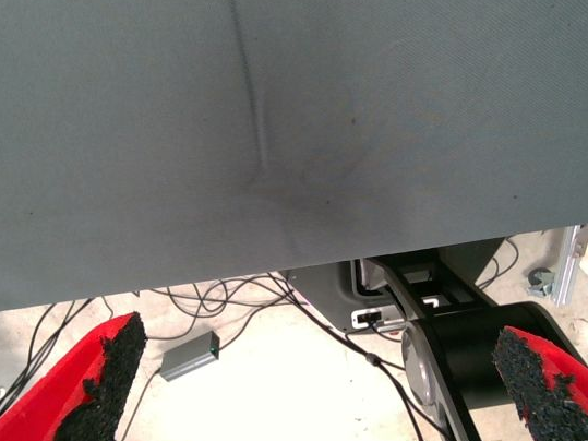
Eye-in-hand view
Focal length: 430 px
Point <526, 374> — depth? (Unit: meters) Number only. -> 0.089
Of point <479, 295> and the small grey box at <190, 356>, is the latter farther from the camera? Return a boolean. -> true
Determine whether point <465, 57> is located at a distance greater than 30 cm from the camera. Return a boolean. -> false
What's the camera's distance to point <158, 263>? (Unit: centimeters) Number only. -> 23.9
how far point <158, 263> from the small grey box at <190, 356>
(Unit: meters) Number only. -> 1.262
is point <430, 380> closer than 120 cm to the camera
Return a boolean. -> true
